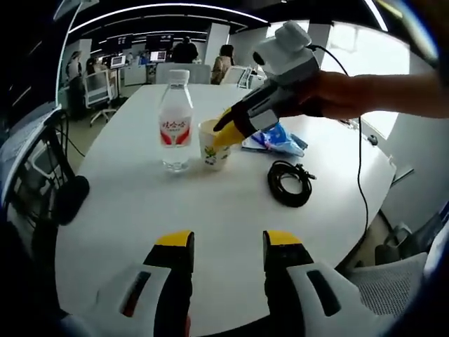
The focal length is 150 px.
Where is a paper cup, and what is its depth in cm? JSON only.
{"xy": [214, 156], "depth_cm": 26.0}
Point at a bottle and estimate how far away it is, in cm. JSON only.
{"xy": [177, 107], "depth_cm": 18.6}
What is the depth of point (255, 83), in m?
3.092
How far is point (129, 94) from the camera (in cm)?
286.6
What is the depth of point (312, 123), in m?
0.719
